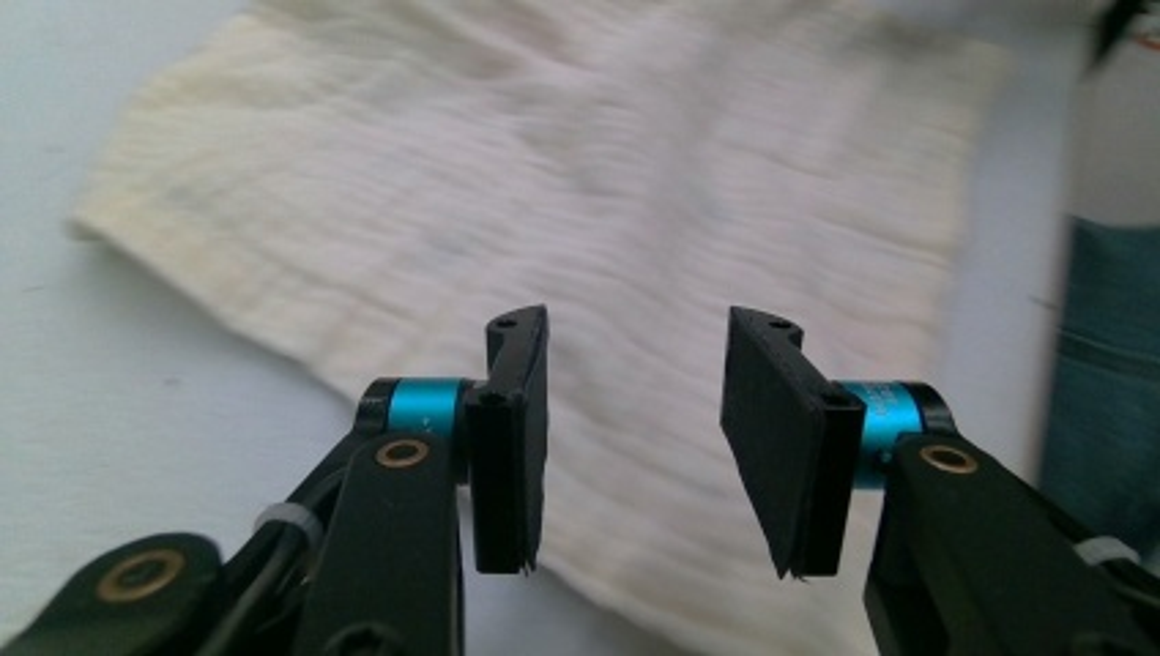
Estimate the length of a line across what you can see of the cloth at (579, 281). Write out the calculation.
Real size ≈ 27.5 cm
Edge pixels: (94, 172), (929, 361)
Apparent size = √((929 − 94)² + (361 − 172)²) = 856 px
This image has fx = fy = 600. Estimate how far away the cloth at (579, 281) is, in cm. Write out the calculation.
Distance = focal length × real size / apparent size = 600 × 27.5 / 856 = 19.3 cm
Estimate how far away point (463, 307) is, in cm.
17.4
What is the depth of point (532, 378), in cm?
8.3
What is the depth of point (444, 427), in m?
0.079
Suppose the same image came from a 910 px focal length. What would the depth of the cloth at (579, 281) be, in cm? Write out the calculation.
Distance = focal length × real size / apparent size = 910 × 27.5 / 856 = 29.2 cm
